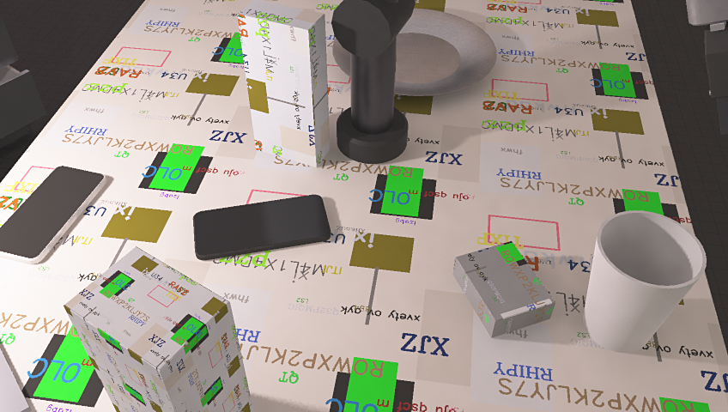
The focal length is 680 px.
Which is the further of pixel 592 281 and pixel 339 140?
pixel 339 140

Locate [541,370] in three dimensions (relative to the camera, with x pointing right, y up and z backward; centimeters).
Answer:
(16.6, -15.4, -63.2)

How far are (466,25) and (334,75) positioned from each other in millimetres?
234

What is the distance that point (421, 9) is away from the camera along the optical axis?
1084 mm

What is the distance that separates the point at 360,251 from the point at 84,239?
0.305 metres

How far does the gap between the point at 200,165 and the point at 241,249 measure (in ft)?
0.535

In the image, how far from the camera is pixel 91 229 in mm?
759

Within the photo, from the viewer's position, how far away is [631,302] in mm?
582

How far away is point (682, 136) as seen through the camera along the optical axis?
6.330 feet

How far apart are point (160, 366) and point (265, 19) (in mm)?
419

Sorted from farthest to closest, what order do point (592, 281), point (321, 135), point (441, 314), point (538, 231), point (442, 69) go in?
point (442, 69) → point (321, 135) → point (538, 231) → point (441, 314) → point (592, 281)

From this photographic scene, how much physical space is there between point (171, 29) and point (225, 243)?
0.490 metres

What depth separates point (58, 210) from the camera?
76.8cm

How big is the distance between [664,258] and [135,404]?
1.574 ft

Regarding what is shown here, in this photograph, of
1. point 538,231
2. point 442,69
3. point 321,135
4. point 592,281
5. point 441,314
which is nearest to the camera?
point 592,281

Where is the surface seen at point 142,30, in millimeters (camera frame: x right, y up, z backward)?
(-350, 277, -1069)

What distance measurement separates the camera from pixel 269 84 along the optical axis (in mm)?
775

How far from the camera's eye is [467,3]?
44.68 inches

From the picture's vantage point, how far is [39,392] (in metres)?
0.613

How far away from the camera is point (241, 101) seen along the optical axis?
3.063 feet

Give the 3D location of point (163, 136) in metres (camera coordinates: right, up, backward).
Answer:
(-0.260, 0.091, -0.879)

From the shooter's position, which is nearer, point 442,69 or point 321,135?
point 321,135
